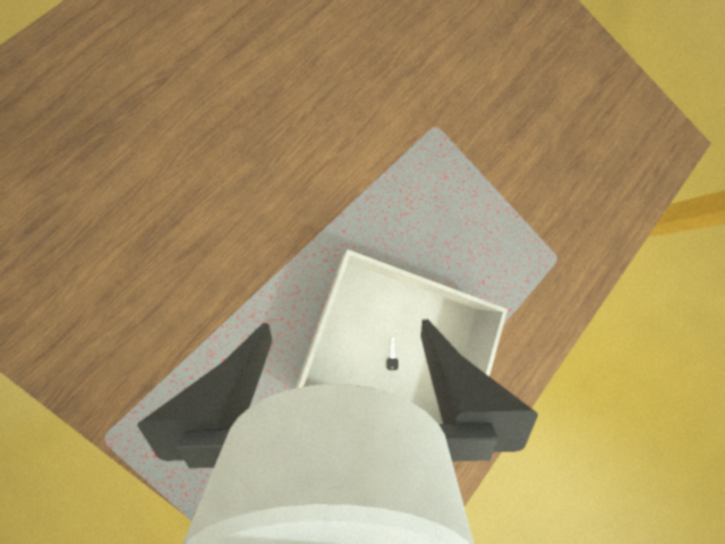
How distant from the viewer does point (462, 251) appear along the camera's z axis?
1.604ft

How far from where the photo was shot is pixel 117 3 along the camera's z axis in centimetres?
42.8

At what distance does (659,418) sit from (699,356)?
0.440 metres

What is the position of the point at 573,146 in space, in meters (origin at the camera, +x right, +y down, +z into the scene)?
(0.403, -0.239, 0.544)

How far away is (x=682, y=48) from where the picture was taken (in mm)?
1762

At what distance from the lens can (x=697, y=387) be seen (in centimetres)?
158.8

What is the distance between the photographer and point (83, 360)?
38.6cm

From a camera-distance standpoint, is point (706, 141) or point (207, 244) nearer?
point (207, 244)

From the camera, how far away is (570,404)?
145.1cm

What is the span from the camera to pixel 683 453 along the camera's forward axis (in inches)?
60.62

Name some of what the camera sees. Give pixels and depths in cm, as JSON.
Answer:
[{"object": "key", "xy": [392, 360], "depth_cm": 44.8}, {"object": "bin", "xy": [397, 315], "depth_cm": 45.8}]

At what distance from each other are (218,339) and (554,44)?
2.649ft

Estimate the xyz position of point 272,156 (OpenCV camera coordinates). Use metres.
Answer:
(-0.142, -0.181, 0.449)

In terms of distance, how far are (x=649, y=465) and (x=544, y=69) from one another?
2.055m

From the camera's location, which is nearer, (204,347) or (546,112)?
(204,347)

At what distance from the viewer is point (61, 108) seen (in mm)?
405

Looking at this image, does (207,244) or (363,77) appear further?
(363,77)

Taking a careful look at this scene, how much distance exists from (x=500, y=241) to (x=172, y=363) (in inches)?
21.69
